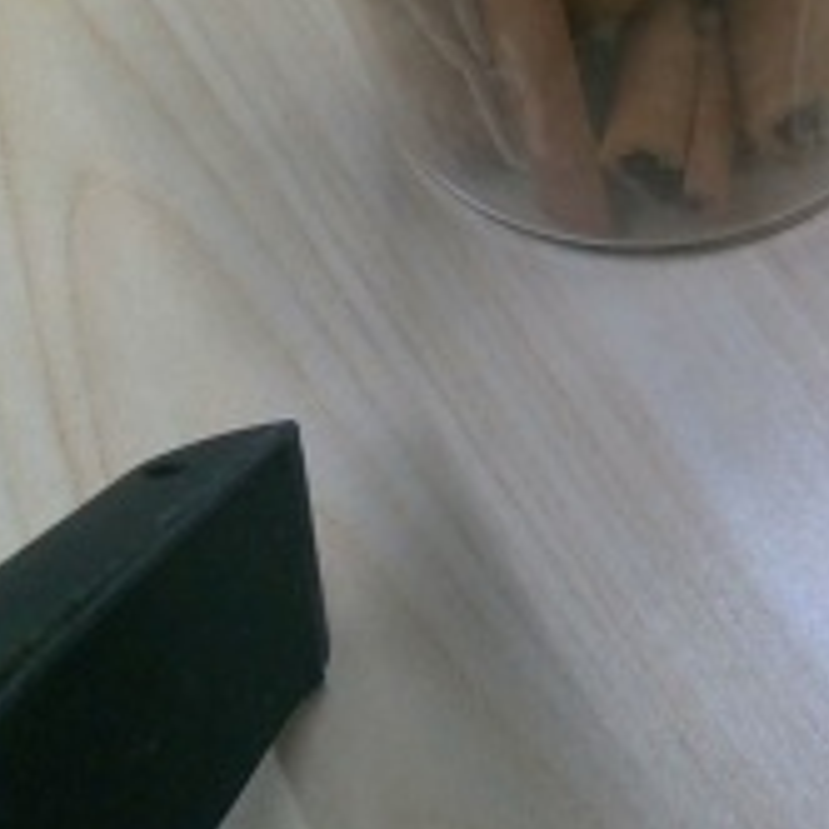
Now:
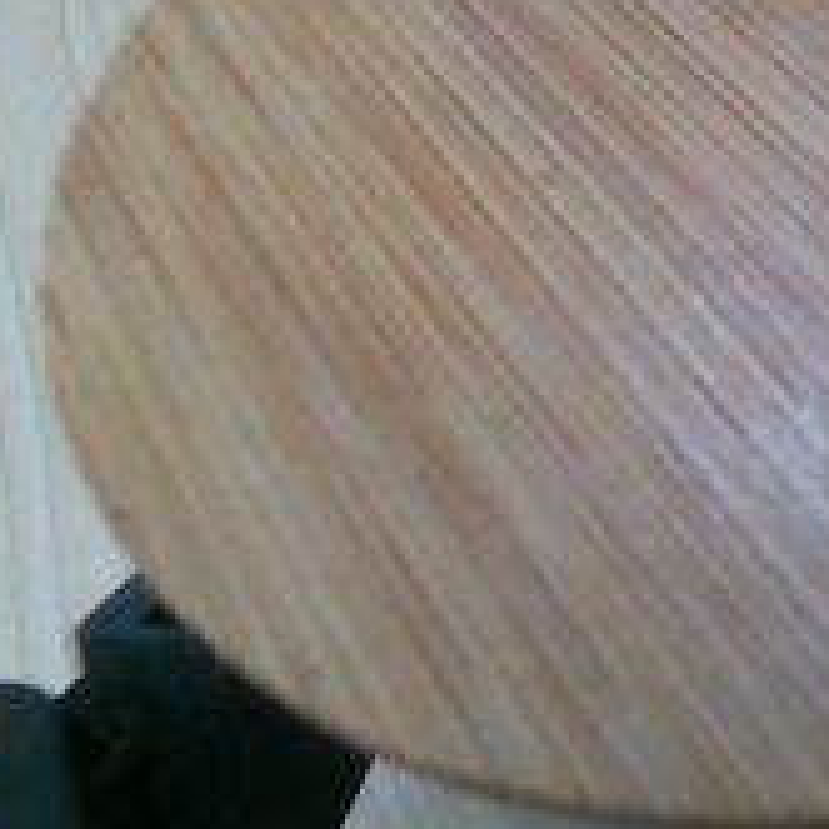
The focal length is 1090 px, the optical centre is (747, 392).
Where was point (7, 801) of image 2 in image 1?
on the gripper
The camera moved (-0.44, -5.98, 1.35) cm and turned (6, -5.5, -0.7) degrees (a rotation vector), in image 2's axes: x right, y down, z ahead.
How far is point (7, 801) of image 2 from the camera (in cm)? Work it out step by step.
Same point in image 1: it moves with the camera, so can't triangulate
Estimated depth ≈ 5.6 cm
